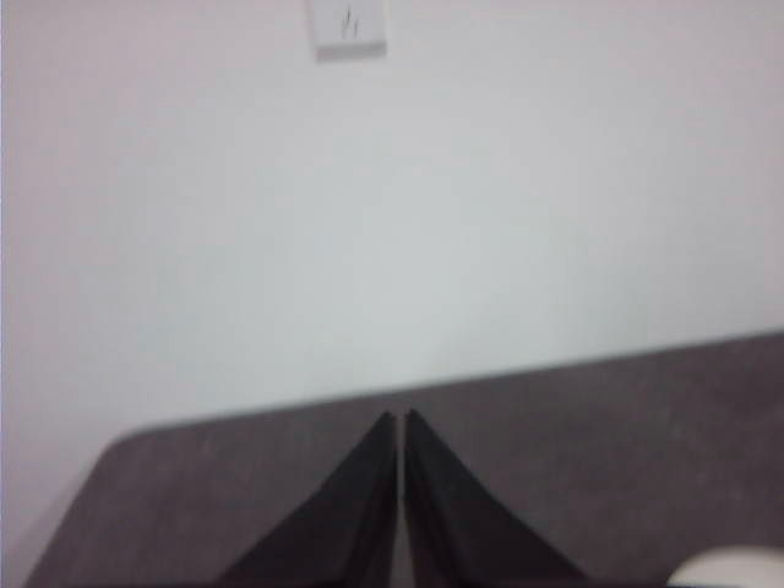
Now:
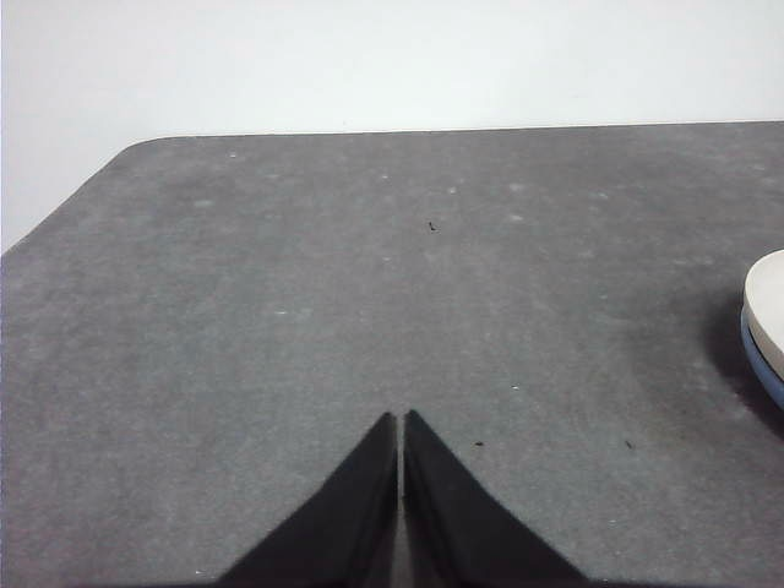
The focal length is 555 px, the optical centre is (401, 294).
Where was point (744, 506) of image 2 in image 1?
out of view
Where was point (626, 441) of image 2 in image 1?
out of view
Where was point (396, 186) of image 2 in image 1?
hidden
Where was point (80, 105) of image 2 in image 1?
[62, 416]
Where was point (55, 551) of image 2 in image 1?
out of view
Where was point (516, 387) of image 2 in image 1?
out of view
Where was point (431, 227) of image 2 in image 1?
hidden
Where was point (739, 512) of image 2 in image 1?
out of view
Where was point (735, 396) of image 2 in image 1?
out of view
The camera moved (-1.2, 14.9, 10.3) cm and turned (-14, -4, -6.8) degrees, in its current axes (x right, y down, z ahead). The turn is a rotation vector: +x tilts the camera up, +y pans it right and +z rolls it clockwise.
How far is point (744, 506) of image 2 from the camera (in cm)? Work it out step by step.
Same point in image 1: out of view, so can't triangulate
Estimated depth ~ 24.2 cm
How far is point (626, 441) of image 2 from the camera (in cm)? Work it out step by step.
Same point in image 1: out of view, so can't triangulate
Estimated depth ~ 27.4 cm
